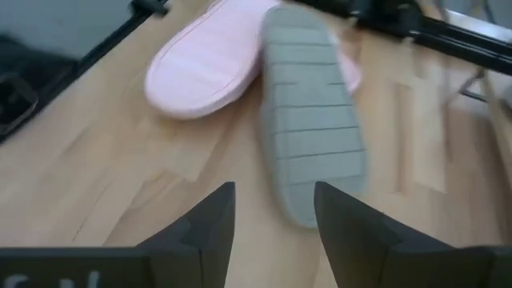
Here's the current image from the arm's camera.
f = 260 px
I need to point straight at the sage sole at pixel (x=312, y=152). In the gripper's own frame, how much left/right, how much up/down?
It's 4.6cm to the right and 3.9cm down.

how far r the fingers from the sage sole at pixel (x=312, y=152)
About 15.1cm straight-line.

